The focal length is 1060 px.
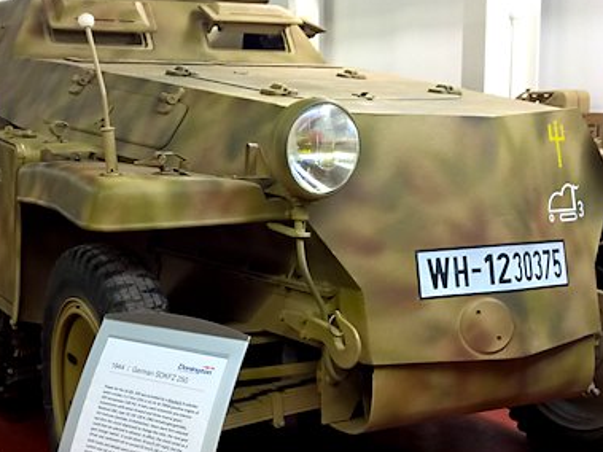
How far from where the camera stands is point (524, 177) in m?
3.35

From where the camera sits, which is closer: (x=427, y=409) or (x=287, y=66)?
(x=427, y=409)

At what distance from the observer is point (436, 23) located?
8.14 m

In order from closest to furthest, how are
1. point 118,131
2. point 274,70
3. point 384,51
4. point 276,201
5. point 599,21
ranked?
1. point 276,201
2. point 118,131
3. point 274,70
4. point 599,21
5. point 384,51

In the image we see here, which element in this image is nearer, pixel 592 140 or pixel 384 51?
pixel 592 140

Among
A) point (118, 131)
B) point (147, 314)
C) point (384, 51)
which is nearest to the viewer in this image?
point (147, 314)

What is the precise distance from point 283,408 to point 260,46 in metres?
2.32

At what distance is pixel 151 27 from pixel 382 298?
218cm

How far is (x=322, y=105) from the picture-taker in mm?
2926

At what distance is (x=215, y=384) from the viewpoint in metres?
2.09

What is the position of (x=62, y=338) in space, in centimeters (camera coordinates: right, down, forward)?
(-79, 37, 351)

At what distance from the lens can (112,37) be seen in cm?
472

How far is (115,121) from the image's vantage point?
3940 millimetres

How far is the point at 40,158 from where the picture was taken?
12.0 ft

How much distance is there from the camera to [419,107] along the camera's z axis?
346 centimetres

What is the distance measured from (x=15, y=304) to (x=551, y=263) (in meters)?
1.89

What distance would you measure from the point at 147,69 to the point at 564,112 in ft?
5.76

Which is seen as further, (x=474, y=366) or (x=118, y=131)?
(x=118, y=131)

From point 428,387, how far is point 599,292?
0.78 meters

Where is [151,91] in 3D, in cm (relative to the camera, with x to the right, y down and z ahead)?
(-55, -50, 390)

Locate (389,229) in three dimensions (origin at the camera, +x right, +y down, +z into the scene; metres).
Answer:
(0.26, 0.01, 3.14)

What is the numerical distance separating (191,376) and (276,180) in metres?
1.04

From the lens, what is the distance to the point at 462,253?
321 cm
